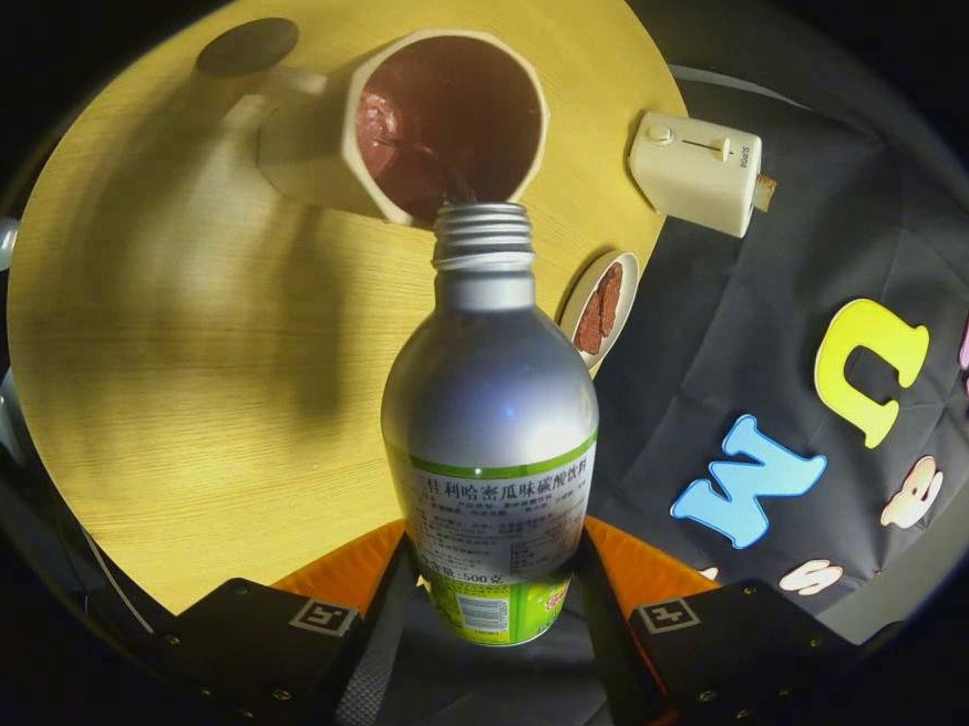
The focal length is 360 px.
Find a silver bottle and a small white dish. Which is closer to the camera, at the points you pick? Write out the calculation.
Silver bottle: pixel (488, 393), depth ≈ 8.3 cm
Small white dish: pixel (577, 301), depth ≈ 46.5 cm
Comparison: 8.3 < 46.5
Answer: silver bottle
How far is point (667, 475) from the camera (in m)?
0.76
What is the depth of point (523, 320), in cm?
9.1
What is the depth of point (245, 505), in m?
0.27
